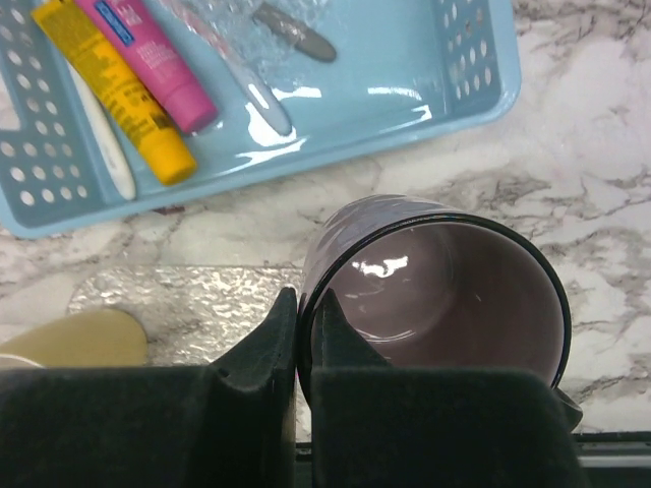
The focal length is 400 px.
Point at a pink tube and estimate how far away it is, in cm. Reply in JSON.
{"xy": [125, 20], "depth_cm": 24.9}
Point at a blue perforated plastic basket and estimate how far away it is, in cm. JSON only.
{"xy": [425, 68], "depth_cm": 27.4}
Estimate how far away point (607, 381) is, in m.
0.320
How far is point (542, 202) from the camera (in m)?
0.292
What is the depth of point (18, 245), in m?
0.315
